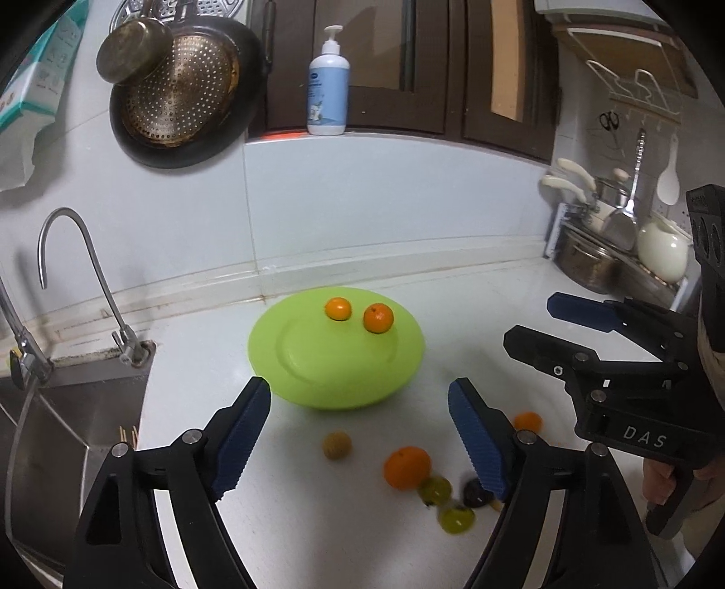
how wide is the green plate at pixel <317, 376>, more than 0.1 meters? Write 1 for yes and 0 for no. 1
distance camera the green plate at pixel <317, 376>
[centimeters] 31.0 centimeters
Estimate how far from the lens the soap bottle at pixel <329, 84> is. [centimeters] 29.8 centimeters
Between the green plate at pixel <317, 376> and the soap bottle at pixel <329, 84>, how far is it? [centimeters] 39.4 centimeters
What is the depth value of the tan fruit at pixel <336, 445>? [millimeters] 225 millimeters
